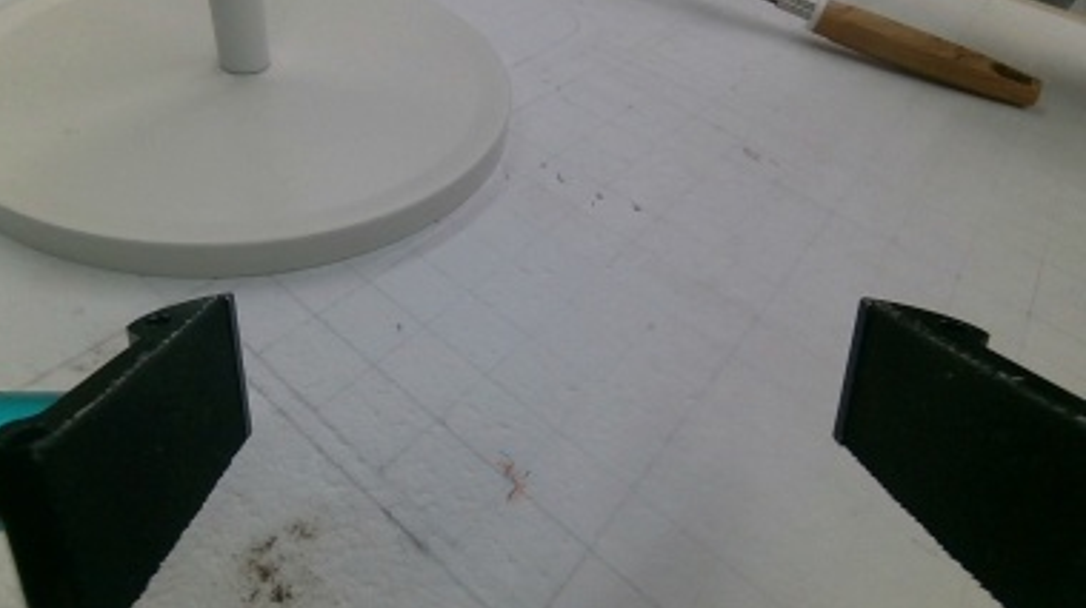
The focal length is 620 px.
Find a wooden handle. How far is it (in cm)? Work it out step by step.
Pixel: (861, 29)
Opposite edges: (820, 15), (1037, 97)
Apparent span = √((1037 - 820)² + (97 - 15)²) = 232 px
True span ≈ 12.2 cm
Distance from the camera = focal length × true span / apparent span = 620 × 12.2 / 232 = 32.6 cm
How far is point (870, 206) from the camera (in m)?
0.25
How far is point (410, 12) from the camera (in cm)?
29.1
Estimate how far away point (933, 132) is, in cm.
30.6
